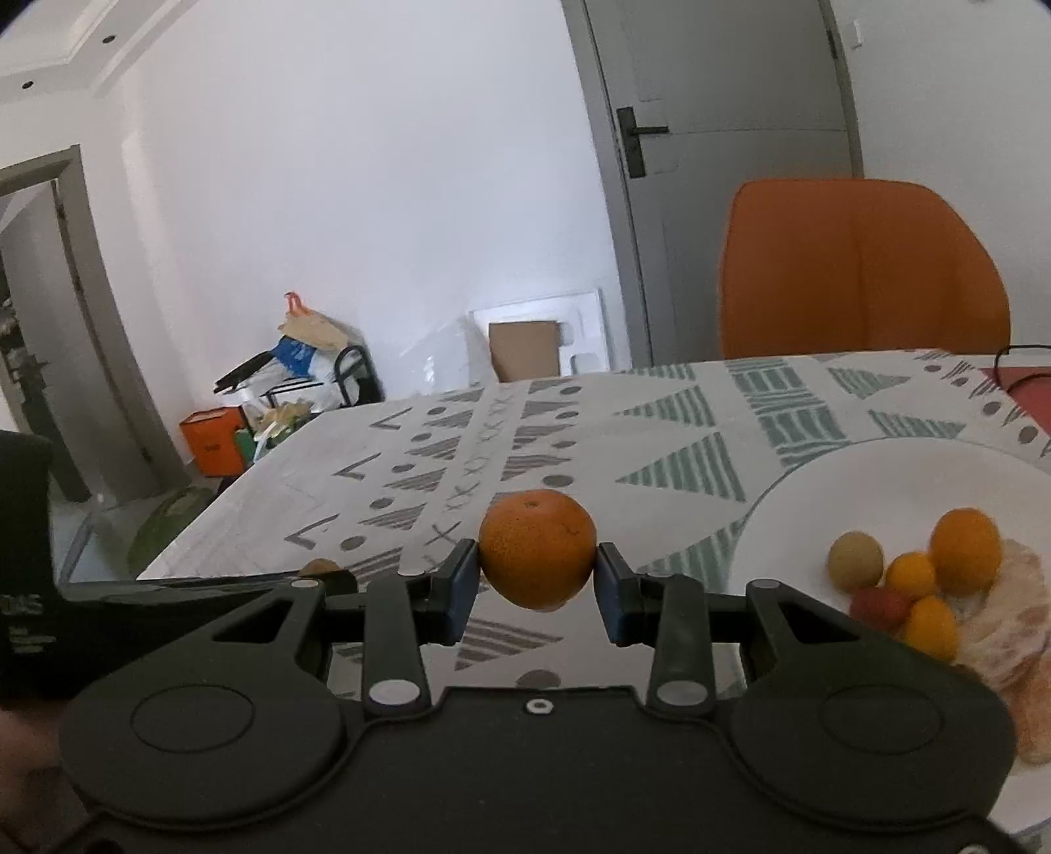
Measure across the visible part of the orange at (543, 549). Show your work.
Real size ≈ 3.0 cm
Edge pixels: (479, 549), (595, 549)
Apparent size = 595 - 479 = 116 px
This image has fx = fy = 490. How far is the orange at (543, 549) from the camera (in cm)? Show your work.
Depth = focal length * real size / apparent size = 490 * 3.0 / 116 = 12.7 cm
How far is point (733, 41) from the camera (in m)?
1.079
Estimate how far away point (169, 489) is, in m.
2.250
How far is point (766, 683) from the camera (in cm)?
5.4
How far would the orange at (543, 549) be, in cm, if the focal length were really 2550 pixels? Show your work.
Depth = focal length * real size / apparent size = 2550 * 3.0 / 116 = 65.9 cm
